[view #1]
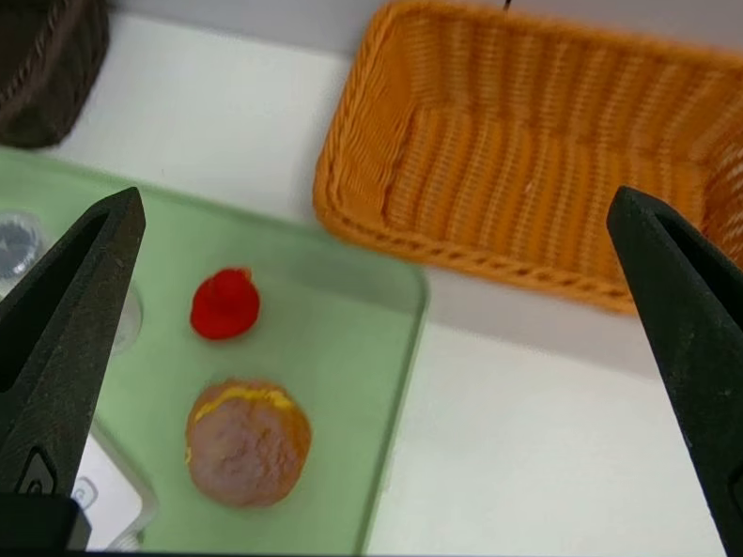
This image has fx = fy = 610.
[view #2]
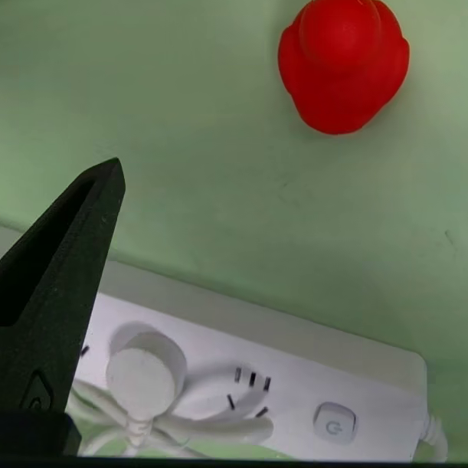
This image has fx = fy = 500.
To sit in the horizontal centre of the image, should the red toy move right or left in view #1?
Right
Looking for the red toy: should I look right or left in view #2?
Right
